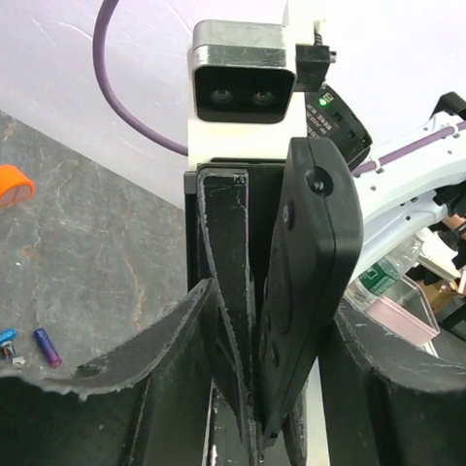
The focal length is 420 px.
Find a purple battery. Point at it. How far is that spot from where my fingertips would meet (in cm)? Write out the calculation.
Where the fingertips would meet: at (265, 287), depth ≈ 14.9 cm
Purple battery: at (42, 339), depth ≈ 42.4 cm
Ahead = object depth − fingertip depth = 42.4 − 14.9 = 27.5 cm
Right of the fingertips ≈ -23.1 cm
Down from the fingertips ≈ 8.8 cm
Distance = √(ahead² + right² + down²) = √(27.5² + (-23.1)² + 8.8²) = 37.0 cm
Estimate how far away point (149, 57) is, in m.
0.658
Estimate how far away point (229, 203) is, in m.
0.180
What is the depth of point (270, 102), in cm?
18.0
